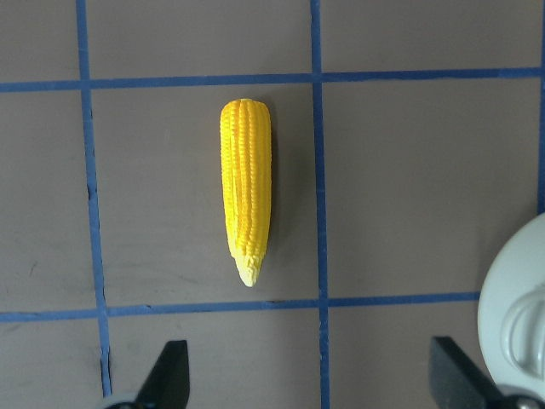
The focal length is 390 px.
<question>Pixel x=71, y=239 — depth in millimetres?</question>
<answer>422</answer>
<question>Pixel x=82, y=273 — depth in millimetres?</question>
<answer>426</answer>
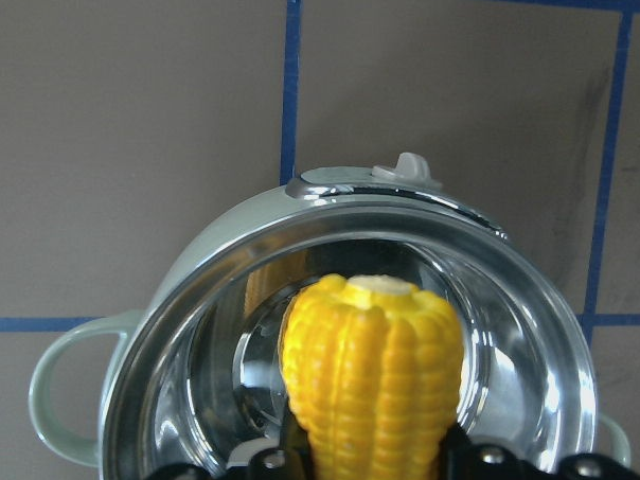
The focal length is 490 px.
<question>Pixel x=202, y=108 — depth in millimetres?</question>
<answer>330</answer>
<question>Pixel x=23, y=426 — depth in millimetres?</question>
<answer>352</answer>
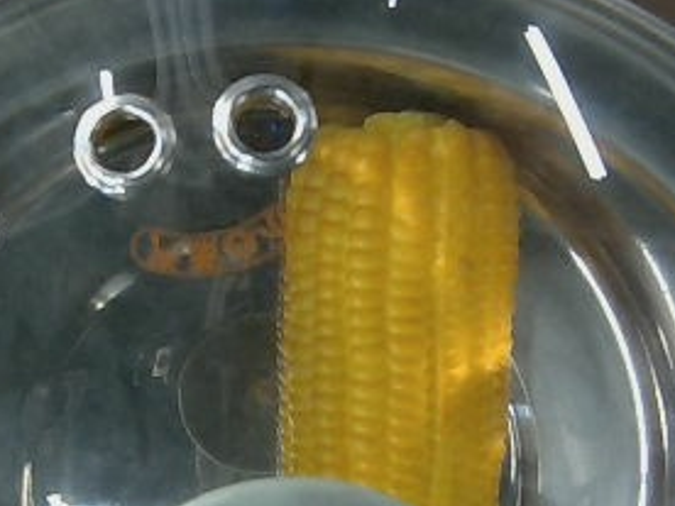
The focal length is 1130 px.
<question>Pixel x=91, y=416 — depth in millimetres?</question>
<answer>272</answer>
<question>Pixel x=470, y=40 — depth in millimetres?</question>
<answer>204</answer>
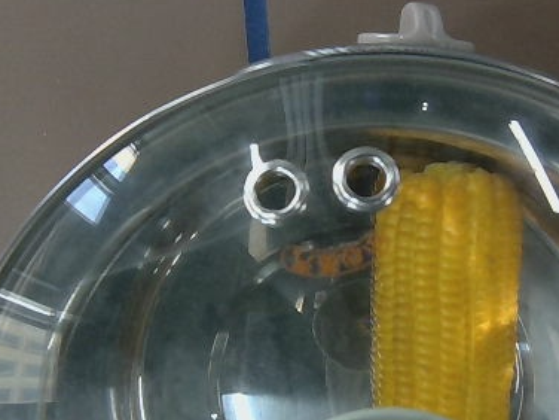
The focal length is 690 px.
<question>Pixel x=52, y=365 — depth in millimetres?</question>
<answer>210</answer>
<question>Pixel x=256, y=139 — depth in millimetres?</question>
<answer>212</answer>
